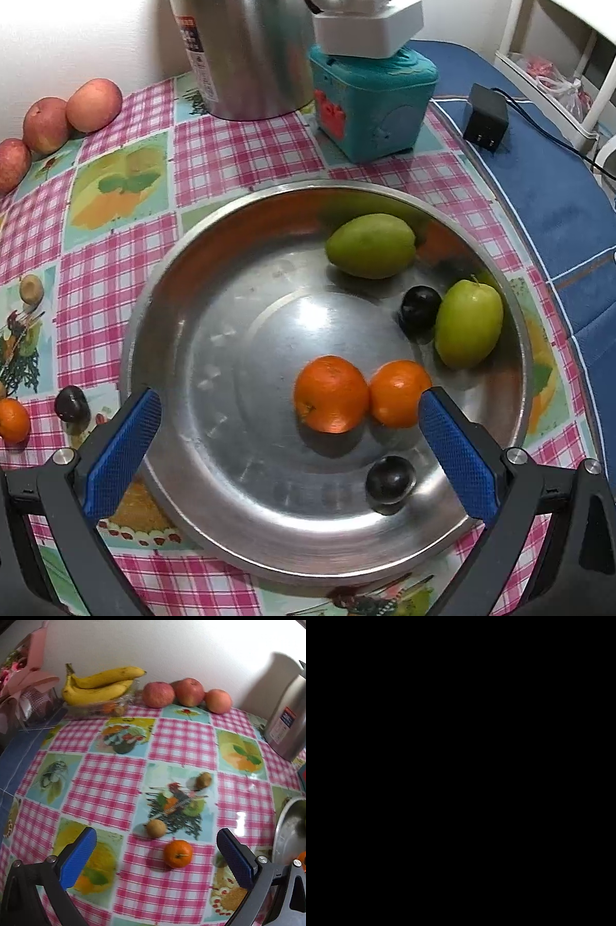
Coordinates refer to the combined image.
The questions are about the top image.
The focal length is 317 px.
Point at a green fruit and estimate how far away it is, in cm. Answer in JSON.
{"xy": [370, 247], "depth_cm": 17.8}
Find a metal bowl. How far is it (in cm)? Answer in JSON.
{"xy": [196, 486], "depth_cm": 15.6}
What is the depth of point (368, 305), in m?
0.20
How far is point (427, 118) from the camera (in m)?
0.26
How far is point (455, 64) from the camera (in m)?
0.31
